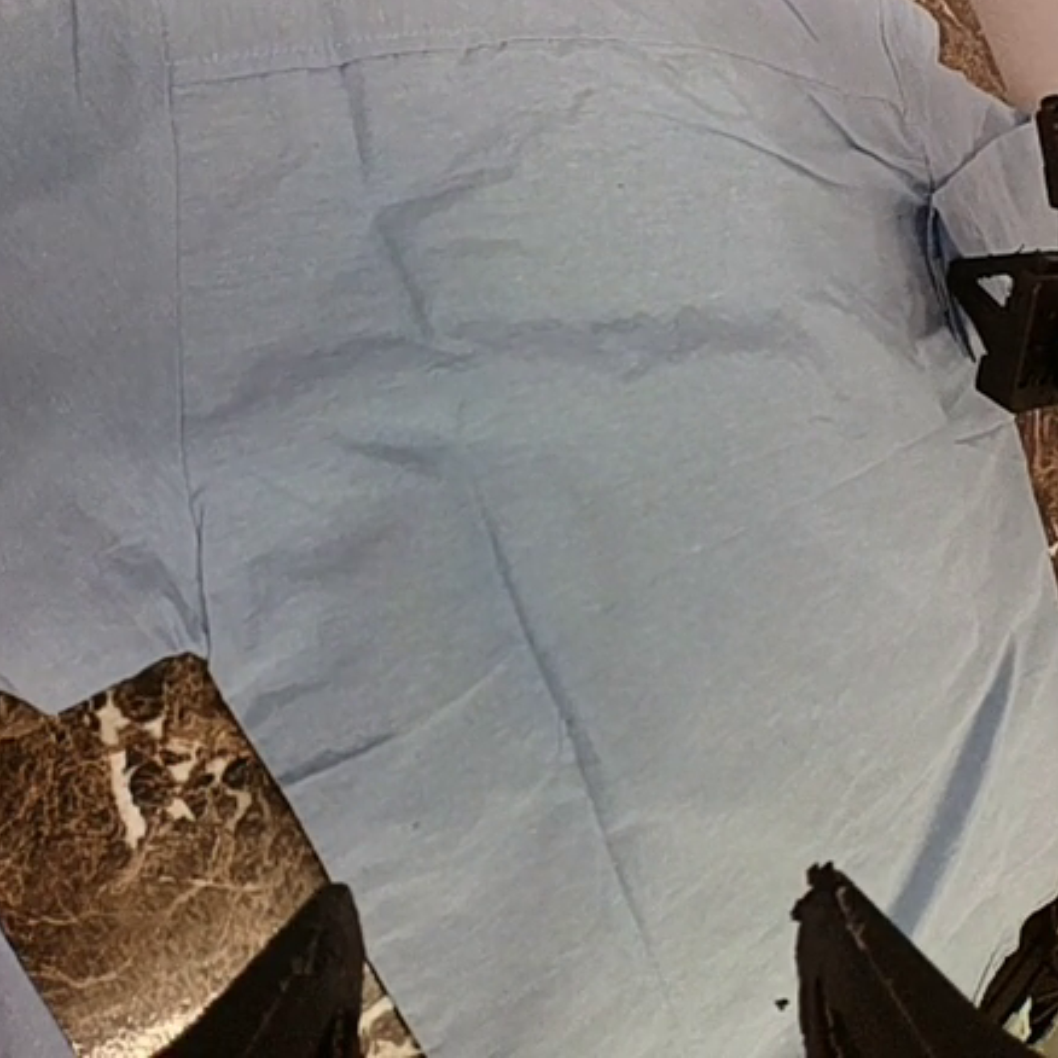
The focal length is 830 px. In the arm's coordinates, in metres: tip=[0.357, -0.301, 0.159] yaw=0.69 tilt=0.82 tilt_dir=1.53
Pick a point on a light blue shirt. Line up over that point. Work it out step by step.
Light blue shirt: at (537, 382)
Going straight down, the gripper lands at: (278, 754)
Offset right in the picture ≈ 0.081 m
Offset up in the picture ≈ 0.112 m
Picture right, in the arm's axes = (cos(yaw), sin(yaw)) = (cos(0.69), sin(0.69)) = (0.771, 0.637)
Picture up, in the arm's axes = (-sin(yaw), cos(yaw)) = (-0.637, 0.771)
Move = offset right · picture right + offset up · picture up = 0.081 · (0.771, 0.637) + 0.112 · (-0.637, 0.771) = (-0.009, 0.138) m
Goal = tip + move = (0.357, -0.301) + (-0.009, 0.138) = (0.348, -0.163) m
Distance to move = √((-0.009)² + 0.138²) = 0.138 m
Lined up already (within 0.02 m)? 0.138 ≥ 0.02, so no
